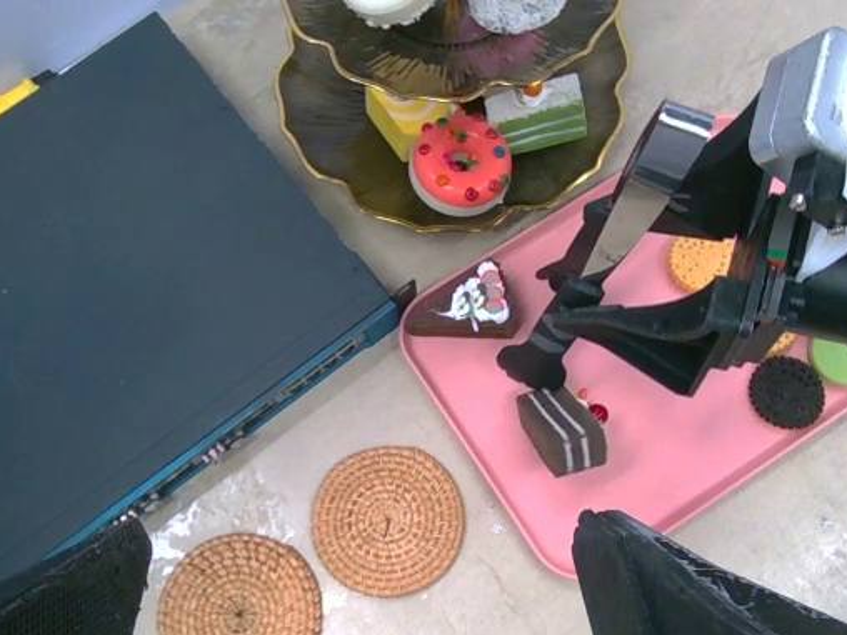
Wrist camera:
What's the spacing between the jaw tips and the red donut? Use cm. A rough figure will do. Write numbers in words.

Thirty-seven centimetres

